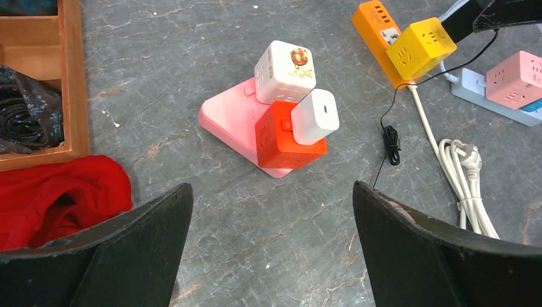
Input: Would a coin placed midway between the red socket block seen at (281, 153) and the yellow cube seen at (424, 45) be on the left of the yellow cube seen at (424, 45) in the photo?
Output: Yes
Input: If someone said the camera shows the yellow cube seen at (424, 45) on the gripper's right, would you agree or disagree?
Output: Agree
